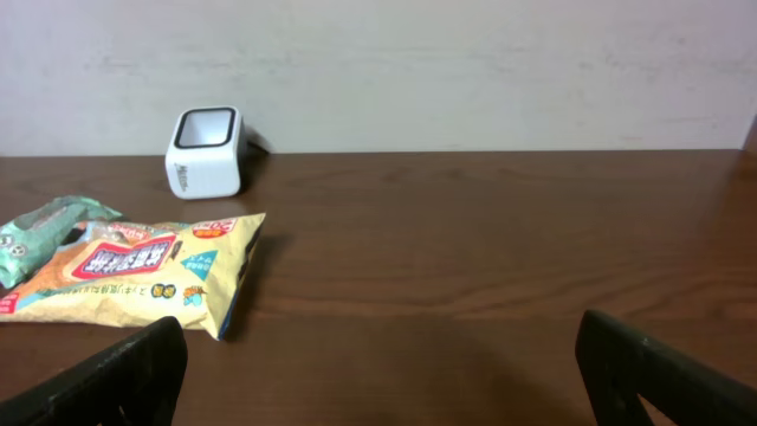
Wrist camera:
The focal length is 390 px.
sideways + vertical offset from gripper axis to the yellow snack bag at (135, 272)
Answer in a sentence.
It's 19.8 cm left and 10.4 cm down.
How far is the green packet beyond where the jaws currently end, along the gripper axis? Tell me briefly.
24.5 cm in the pointing direction.
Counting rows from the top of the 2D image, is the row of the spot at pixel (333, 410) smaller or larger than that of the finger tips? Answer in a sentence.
The row number is larger for the spot at pixel (333, 410).
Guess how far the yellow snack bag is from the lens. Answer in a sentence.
It's 31.3 cm away.
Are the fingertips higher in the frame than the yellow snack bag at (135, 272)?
No.
